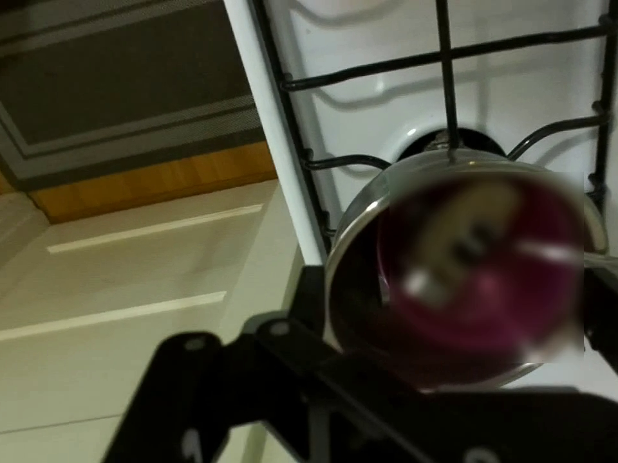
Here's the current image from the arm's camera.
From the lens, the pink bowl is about 0.311 m away.
